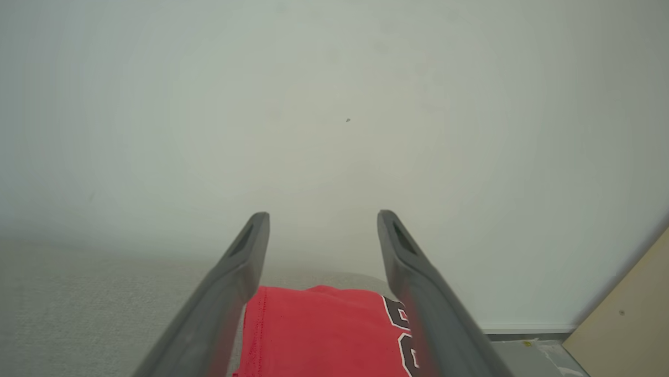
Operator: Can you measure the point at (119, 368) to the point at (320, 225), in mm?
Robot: Just about 347 mm.
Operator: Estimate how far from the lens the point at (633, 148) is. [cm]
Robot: It's about 54.3 cm away.
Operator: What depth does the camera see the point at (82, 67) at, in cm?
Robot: 36.4 cm from the camera.
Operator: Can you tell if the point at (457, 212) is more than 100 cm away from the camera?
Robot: no
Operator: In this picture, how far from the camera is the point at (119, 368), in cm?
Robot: 20.2 cm.
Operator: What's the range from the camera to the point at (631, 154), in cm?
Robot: Maybe 54.9 cm.
